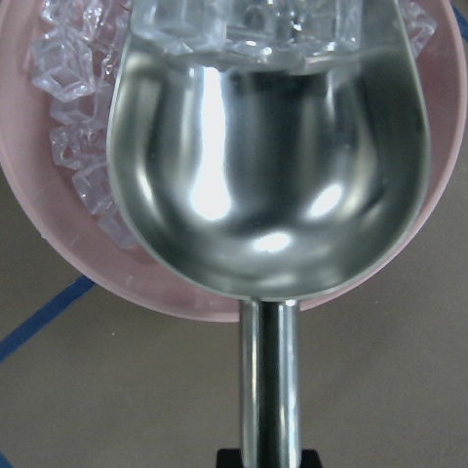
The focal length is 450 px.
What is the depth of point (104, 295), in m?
0.274
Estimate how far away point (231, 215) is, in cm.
13.5
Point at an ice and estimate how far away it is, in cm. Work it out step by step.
Pixel: (62, 58)
Edge pixels: (63, 29), (63, 100)
Apparent size = 100 - 29 = 71 px
Real size ≈ 3.2 cm
Depth = focal length * real size / apparent size = 450 * 3.2 / 71 = 20.3 cm
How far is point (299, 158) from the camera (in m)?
0.138
